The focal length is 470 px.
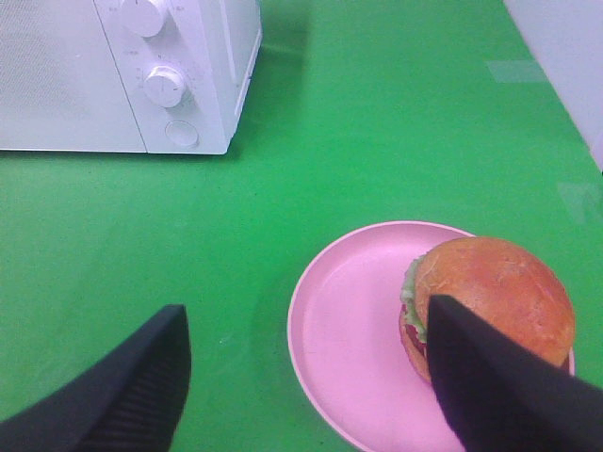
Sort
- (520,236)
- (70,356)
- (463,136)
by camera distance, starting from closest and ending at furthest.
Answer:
(70,356), (520,236), (463,136)

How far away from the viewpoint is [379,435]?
1.128 ft

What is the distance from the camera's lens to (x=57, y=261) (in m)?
0.453

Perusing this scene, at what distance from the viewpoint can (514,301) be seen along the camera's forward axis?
1.010 feet

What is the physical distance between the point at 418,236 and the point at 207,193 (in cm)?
22.6

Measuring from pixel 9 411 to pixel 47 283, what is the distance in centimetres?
11.6

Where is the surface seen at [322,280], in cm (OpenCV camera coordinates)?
(1.9, 6.5, 43.0)

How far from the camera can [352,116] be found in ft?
1.985

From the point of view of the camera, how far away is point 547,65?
0.663 meters

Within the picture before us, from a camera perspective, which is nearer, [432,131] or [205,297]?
[205,297]

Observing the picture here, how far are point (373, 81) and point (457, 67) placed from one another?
0.420 feet

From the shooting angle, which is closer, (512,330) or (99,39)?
(512,330)

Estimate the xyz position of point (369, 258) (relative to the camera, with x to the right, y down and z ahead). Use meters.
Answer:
(0.065, 0.047, 0.448)

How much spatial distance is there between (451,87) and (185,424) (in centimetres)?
53.0

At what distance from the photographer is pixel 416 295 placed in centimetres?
34.8

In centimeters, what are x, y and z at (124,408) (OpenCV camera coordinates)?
(-3.1, 3.4, 8.2)

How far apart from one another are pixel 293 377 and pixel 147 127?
0.992ft

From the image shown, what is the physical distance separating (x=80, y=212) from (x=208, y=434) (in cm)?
27.2

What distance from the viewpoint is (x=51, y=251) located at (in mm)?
461

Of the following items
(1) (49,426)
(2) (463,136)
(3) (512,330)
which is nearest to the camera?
(1) (49,426)

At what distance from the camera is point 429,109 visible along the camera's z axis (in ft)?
2.016

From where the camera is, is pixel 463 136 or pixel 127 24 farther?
pixel 463 136

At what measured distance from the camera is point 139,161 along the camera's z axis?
544 millimetres
